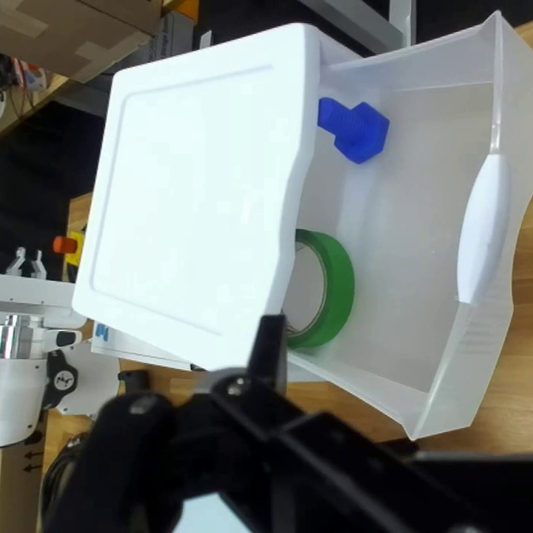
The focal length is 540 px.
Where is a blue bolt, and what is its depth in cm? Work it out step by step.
Pixel: (357, 131)
Opposite edges: (348, 159), (355, 106)
Size in the image = √((355 − 348)² + (159 − 106)²) = 53 px
True size ≈ 4.4 cm
Distance from the camera = focal length × true size / size in the image = 540 × 4.4 / 53 = 44.8 cm
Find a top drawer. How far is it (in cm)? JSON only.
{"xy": [425, 221], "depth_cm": 42.7}
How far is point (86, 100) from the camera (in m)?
2.186
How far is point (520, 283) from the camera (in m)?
0.594
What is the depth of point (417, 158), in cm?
43.6
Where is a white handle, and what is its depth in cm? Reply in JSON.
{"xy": [484, 229], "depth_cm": 31.0}
